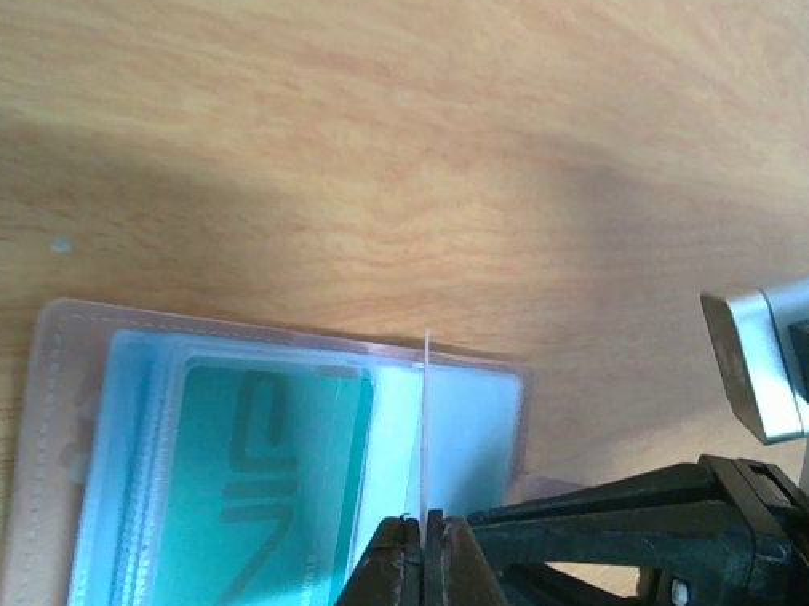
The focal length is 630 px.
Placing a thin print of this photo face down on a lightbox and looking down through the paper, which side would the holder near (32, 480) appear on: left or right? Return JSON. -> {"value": "right"}
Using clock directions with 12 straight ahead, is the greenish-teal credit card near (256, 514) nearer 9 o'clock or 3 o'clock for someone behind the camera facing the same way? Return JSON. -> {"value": "9 o'clock"}
